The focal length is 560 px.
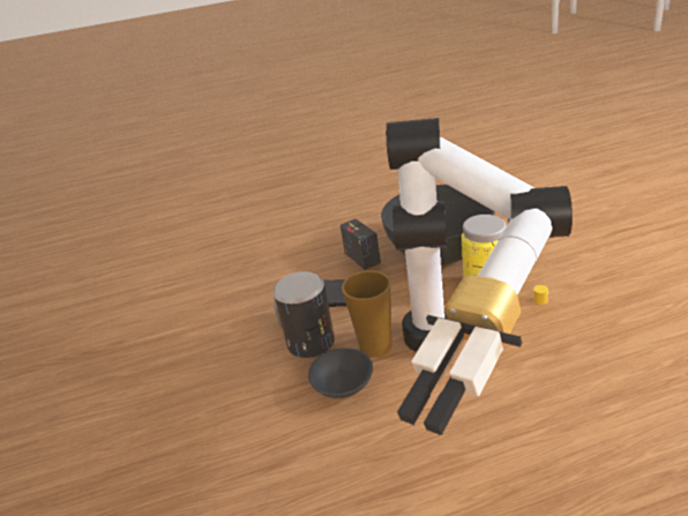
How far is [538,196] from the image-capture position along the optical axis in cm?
63.2

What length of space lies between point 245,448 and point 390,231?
1.369ft

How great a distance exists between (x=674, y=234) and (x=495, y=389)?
0.488 metres

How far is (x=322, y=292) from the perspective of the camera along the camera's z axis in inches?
31.38

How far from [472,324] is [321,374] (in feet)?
0.981

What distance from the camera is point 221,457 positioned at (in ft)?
2.330

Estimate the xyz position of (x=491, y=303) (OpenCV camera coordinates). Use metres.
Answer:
(0.142, 0.043, 0.537)

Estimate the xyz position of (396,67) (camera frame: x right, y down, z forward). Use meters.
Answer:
(0.205, -0.738, 2.148)

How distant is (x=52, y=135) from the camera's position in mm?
2019

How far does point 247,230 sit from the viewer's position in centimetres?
120.3

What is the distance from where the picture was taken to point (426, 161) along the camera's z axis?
0.679 m

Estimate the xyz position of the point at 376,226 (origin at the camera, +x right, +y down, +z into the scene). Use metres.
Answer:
(0.068, -0.063, 1.134)

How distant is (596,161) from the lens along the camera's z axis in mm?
1236

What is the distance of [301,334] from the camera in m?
0.807

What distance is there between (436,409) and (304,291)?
337mm

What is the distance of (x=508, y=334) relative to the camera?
1.739 ft
